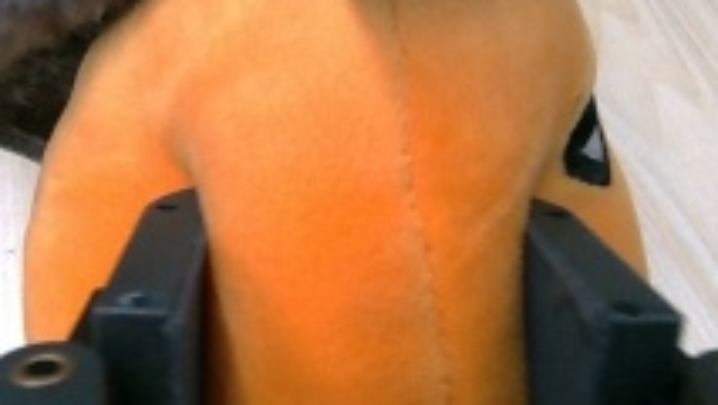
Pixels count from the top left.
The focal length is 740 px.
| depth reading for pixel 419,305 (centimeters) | 8.0 |
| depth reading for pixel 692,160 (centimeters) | 24.3 |
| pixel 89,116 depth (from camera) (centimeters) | 9.4 |
